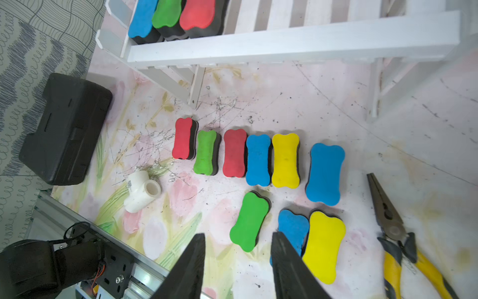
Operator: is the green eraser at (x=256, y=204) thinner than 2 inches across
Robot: yes
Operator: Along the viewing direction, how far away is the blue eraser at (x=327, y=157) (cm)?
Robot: The distance from the camera to the blue eraser at (x=327, y=157) is 21.3 centimetres.
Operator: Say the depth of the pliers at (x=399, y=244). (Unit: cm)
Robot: The depth of the pliers at (x=399, y=244) is 18.3 centimetres.
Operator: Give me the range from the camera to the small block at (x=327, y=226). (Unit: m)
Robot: From the lens, the small block at (x=327, y=226) is about 0.201 metres away.
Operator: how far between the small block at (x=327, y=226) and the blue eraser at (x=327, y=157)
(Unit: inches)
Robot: The small block at (x=327, y=226) and the blue eraser at (x=327, y=157) are 3.1 inches apart.
